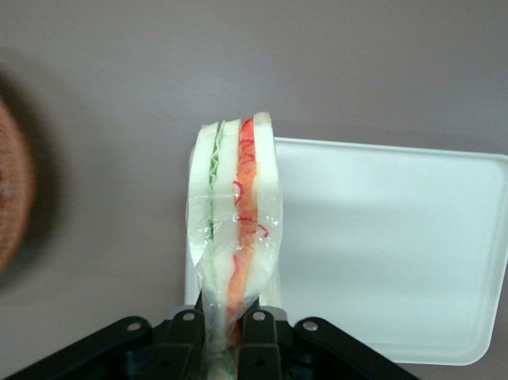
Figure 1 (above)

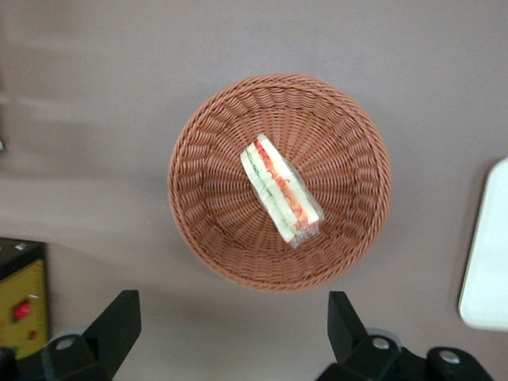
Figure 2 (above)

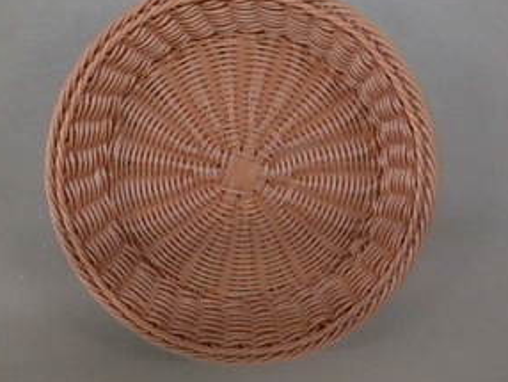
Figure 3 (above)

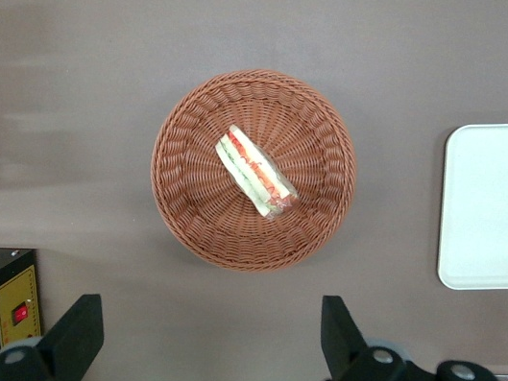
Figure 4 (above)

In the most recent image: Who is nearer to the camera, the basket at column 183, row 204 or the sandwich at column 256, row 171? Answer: The sandwich.
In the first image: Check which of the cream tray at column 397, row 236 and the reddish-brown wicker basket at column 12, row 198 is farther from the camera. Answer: The cream tray.
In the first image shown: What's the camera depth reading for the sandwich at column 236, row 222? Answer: 14.6 cm.
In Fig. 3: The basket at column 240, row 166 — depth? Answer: 55.7 cm.
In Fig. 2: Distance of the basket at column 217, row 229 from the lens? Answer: 48.1 cm.
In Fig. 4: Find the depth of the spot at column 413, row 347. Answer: 64.4 cm.
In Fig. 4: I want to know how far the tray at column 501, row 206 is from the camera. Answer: 59.6 cm.
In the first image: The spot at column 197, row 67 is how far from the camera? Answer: 33.2 cm.
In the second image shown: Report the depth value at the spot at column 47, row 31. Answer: 45.6 cm.
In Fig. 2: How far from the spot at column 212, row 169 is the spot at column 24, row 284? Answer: 33.0 cm.
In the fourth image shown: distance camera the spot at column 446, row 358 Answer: 64.7 cm.
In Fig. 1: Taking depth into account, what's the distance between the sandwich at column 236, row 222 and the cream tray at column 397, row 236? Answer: 28.3 cm.
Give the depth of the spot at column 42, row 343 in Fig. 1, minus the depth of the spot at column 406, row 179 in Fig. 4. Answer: -21.4 cm.
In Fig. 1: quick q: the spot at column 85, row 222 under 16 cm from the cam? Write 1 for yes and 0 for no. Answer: 0
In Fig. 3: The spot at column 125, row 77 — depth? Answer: 53.9 cm.
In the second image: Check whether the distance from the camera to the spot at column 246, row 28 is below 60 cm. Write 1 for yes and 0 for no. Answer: 1
